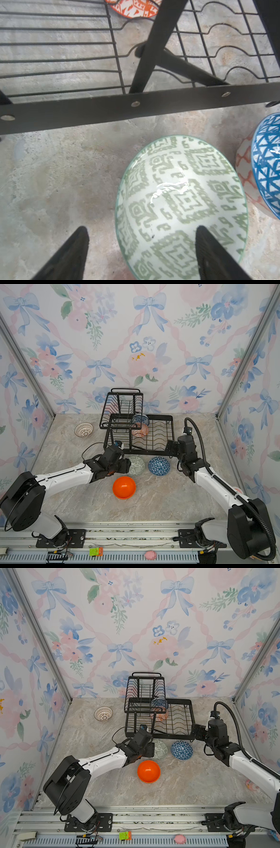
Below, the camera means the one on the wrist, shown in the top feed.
Relative to the claw's center line in the wrist camera, how far up or down is the dish rack at <69, 113>? Report lengths in centimetres. Answer in JSON. Positive means up.
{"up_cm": 4.9}
How far in the gripper's pointing direction does the grey-green bowl at <181, 201> lie beyond the fingertips? Report lengths in centimetres. Answer in JSON.
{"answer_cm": 7.4}
What forward distance along the tool axis separates the fingertips from the dish rack at <69, 113>? Report lengths in centimetres. Answer in JSON.
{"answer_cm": 6.5}
Do we move right or left to line up with the dish rack at <69, 113>? Answer in JSON.
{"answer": "left"}
How far left or right should I steer the arm to line up with the grey-green bowl at <181, 201>? Report lengths in centimetres. Answer in JSON. Positive means right.
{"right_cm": 4.7}
